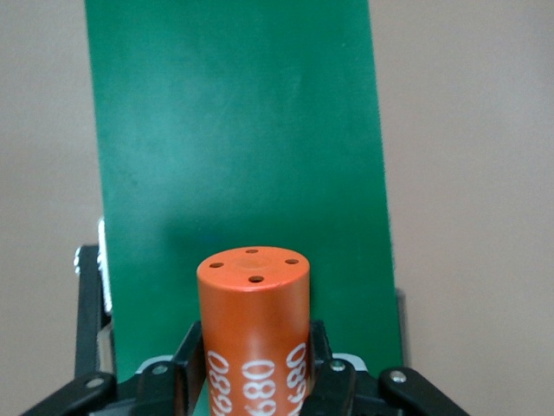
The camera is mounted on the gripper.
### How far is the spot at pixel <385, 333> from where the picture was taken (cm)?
18.3 cm

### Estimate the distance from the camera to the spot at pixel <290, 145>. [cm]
17.9 cm

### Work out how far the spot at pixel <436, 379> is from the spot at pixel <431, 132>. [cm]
19.5 cm

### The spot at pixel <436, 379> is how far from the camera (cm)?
26.1 cm

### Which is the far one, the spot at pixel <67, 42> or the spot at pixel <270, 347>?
The spot at pixel <67, 42>

